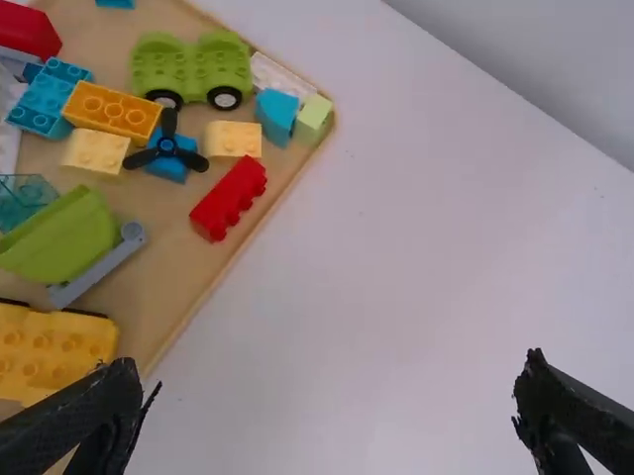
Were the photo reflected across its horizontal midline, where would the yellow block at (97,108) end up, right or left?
left
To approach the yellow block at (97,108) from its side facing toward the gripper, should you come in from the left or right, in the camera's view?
right
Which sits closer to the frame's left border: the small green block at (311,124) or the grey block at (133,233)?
the grey block
